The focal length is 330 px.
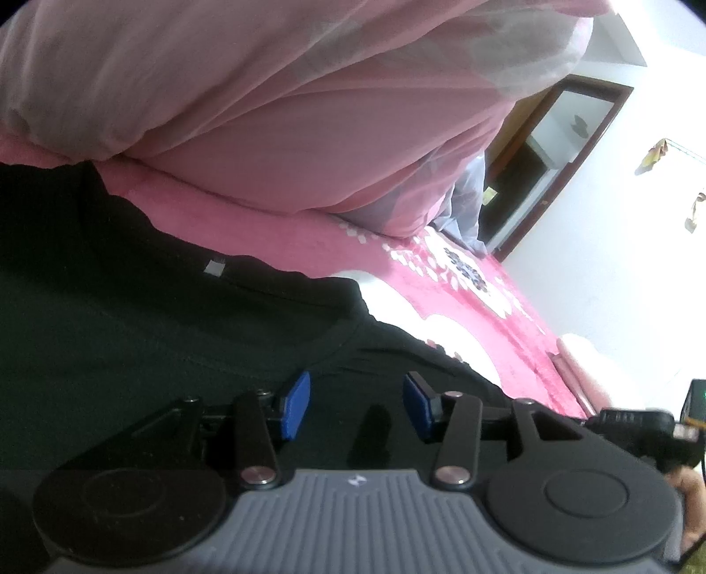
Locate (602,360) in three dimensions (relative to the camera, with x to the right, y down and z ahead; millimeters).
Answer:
(439, 106, 457)

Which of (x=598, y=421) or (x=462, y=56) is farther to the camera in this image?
(x=598, y=421)

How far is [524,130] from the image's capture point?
2.061 meters

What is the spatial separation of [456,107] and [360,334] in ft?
0.523

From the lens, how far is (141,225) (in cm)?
15.3

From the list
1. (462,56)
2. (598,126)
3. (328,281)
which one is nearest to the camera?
(462,56)

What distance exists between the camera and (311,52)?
4.64 inches

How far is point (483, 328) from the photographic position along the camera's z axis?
0.367 metres

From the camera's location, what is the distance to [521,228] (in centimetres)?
180.6

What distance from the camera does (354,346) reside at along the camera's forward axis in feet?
0.623

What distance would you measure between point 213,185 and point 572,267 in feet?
5.589

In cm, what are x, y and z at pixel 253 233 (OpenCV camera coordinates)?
(-7.0, -4.6, 22.0)

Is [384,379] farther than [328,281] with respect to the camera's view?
No

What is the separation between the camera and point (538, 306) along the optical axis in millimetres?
1532

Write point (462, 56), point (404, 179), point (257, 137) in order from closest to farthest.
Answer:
point (462, 56), point (257, 137), point (404, 179)

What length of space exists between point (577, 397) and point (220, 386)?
1.743ft

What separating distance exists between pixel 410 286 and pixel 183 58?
269mm

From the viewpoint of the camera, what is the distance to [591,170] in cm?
143.9

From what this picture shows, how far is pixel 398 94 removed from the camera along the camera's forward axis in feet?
0.543

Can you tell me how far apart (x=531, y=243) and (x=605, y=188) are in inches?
22.26

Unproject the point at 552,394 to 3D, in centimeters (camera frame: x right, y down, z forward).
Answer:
(25.7, 12.2, 36.0)

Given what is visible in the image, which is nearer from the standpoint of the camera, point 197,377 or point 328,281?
point 197,377

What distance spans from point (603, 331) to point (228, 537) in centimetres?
158.7
